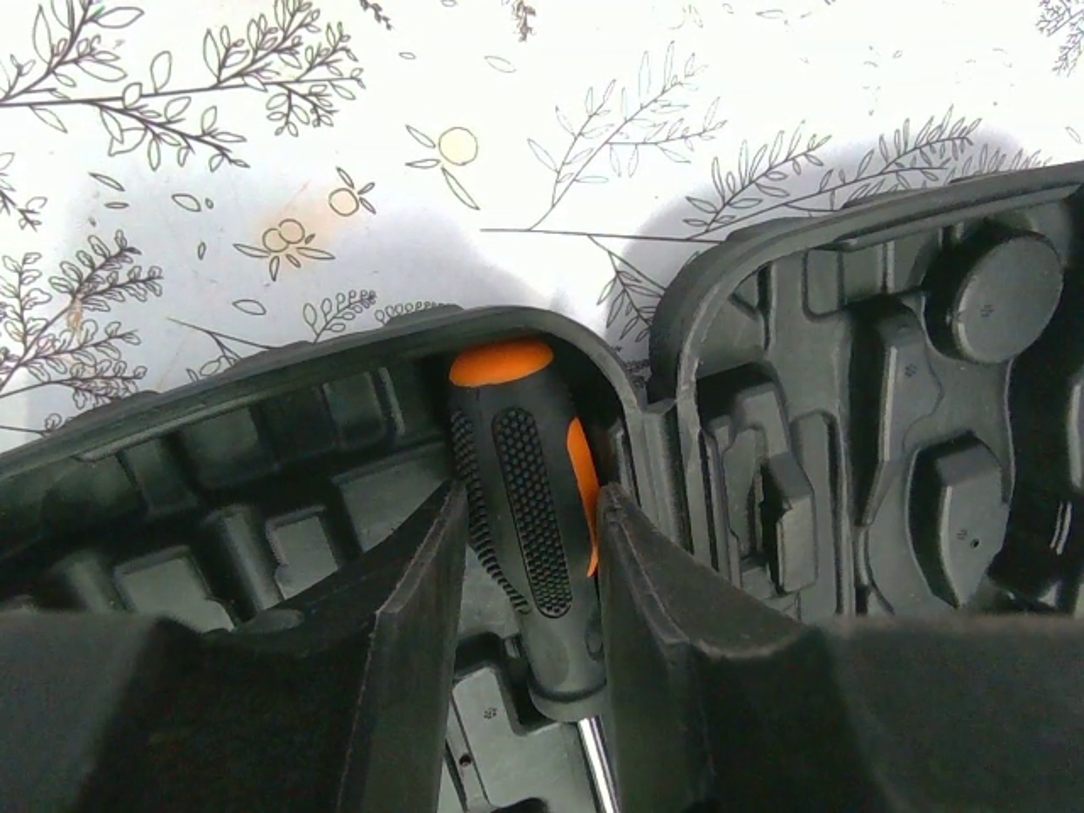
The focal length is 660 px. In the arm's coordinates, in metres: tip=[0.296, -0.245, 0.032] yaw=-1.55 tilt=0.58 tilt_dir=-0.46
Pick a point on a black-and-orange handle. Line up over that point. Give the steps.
Black-and-orange handle: pixel (525, 466)
Where the gripper would land: (528, 497)
Offset right in the image ≈ -0.001 m
Offset up in the image ≈ 0.009 m
Image right, in the arm's axes = (cos(yaw), sin(yaw)) = (cos(-1.55), sin(-1.55)) = (0.021, -1.000)
Image up, in the arm's axes = (-sin(yaw), cos(yaw)) = (1.000, 0.021)
Move = offset right · image right + offset up · image up = -0.001 · (0.021, -1.000) + 0.009 · (1.000, 0.021) = (0.009, 0.001) m
Target = tip + move = (0.296, -0.245) + (0.009, 0.001) = (0.305, -0.244) m
Length of the move = √(0.009² + 0.001²) = 0.009 m
Lined up before the move (within 0.02 m)? 0.009 < 0.02, so yes
